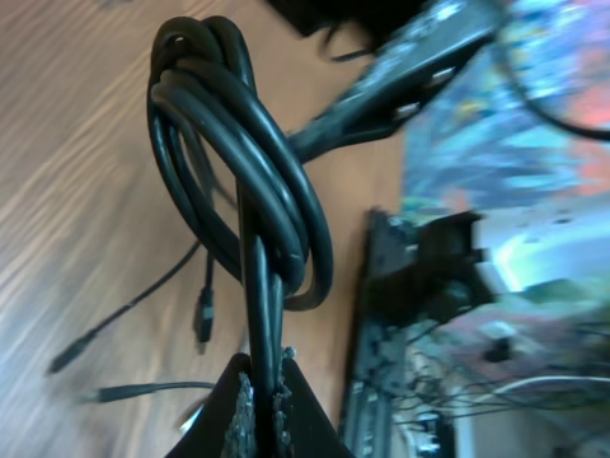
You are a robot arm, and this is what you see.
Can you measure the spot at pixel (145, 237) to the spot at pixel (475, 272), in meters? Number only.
0.306
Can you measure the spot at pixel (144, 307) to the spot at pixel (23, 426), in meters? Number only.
0.124
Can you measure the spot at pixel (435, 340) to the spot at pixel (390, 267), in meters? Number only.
1.243
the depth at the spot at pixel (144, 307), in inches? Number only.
14.2
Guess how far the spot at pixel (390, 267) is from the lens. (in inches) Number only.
20.9
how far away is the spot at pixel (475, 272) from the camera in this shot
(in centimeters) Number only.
37.6
